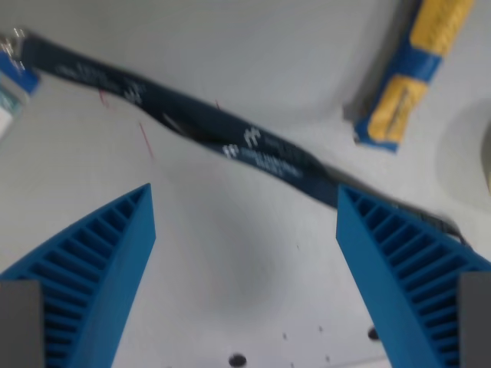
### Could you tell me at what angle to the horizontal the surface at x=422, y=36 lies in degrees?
about 31°

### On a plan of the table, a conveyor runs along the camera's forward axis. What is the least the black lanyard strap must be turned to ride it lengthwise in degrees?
about 66°

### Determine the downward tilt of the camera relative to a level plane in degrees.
about 69°

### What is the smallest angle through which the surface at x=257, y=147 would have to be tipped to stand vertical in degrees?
about 81°

